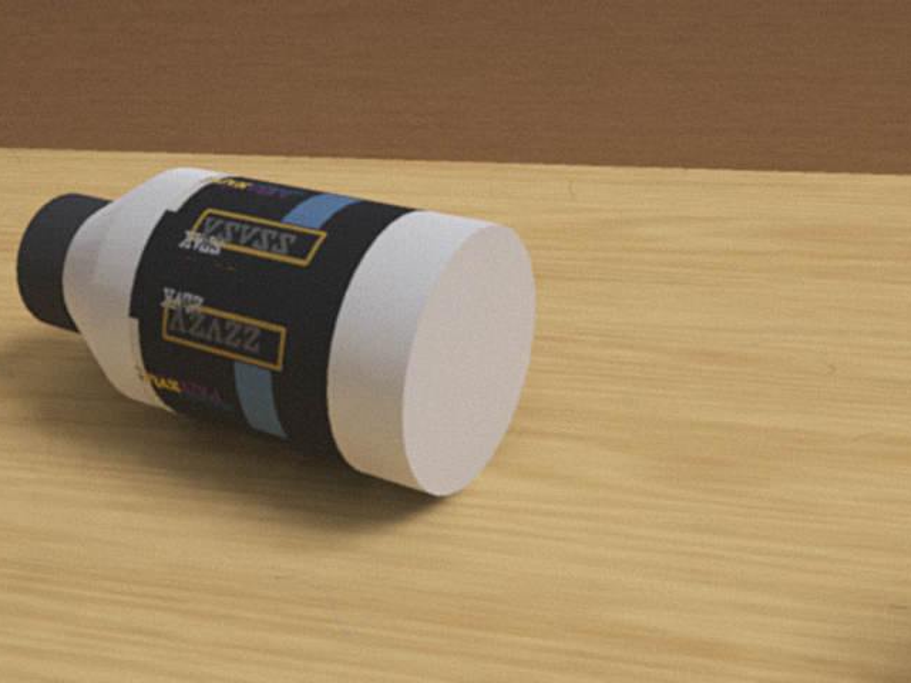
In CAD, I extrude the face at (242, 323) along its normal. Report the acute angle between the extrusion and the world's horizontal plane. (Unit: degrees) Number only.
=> 24
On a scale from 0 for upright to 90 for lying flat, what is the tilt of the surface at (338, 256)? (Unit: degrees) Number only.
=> 61
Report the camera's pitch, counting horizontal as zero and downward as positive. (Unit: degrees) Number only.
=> 29
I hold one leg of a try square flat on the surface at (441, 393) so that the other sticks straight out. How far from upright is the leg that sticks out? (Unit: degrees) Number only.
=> 90
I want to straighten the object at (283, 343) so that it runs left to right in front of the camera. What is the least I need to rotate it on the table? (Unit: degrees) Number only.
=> 29
